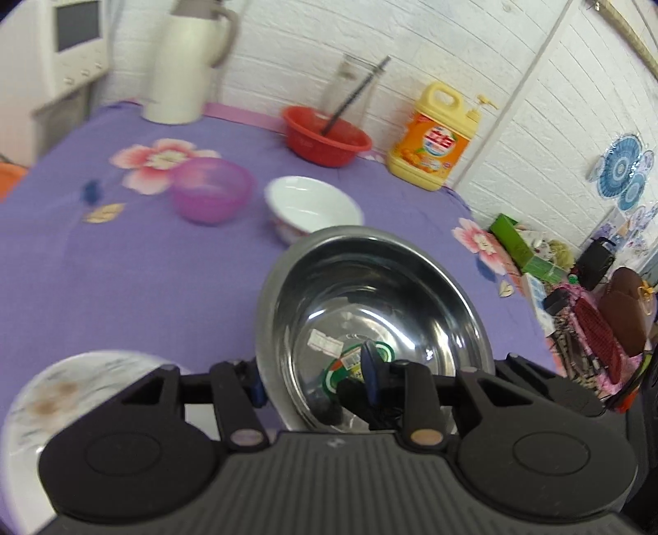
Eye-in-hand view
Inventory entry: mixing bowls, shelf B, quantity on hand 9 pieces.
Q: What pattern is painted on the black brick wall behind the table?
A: The brick wall is white, not black.
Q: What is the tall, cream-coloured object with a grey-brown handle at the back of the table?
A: It is a pitcher-shaped jug or thermal carafe.
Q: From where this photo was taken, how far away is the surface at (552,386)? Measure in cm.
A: ~15.1 cm
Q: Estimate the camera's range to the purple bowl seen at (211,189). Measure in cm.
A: ~36.6 cm
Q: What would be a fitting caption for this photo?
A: Gripper over a table of kitchenware
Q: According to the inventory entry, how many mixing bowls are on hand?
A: 9 pieces
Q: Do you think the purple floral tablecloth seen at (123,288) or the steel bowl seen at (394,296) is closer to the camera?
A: the steel bowl
